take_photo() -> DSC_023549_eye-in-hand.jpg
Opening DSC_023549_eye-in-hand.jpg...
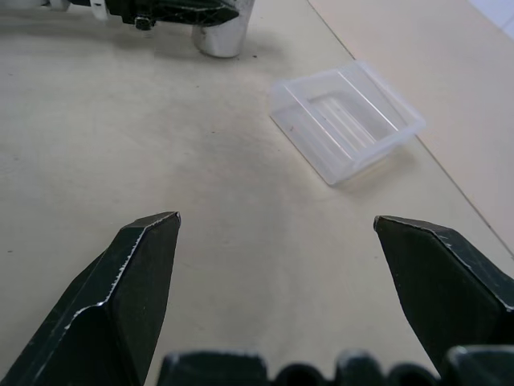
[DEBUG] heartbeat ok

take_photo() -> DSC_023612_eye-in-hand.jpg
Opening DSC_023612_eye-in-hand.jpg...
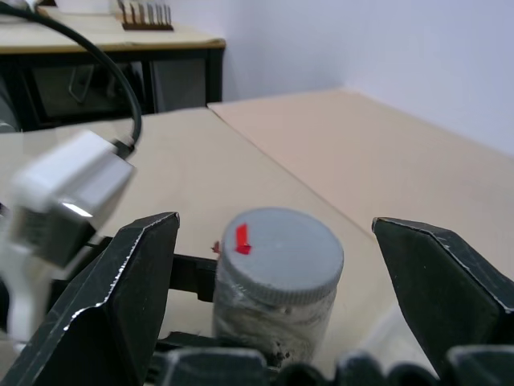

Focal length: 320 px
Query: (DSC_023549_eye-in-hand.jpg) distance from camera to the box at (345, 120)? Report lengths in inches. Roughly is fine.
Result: 12 in
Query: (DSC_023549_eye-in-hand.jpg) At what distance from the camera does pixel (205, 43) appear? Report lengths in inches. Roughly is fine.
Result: 12 in
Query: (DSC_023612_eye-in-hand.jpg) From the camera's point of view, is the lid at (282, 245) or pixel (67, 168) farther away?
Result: the lid at (282, 245)
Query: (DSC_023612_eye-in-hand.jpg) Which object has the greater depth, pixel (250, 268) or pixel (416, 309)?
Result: pixel (250, 268)
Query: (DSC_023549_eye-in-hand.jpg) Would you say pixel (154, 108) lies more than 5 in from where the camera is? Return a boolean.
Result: true
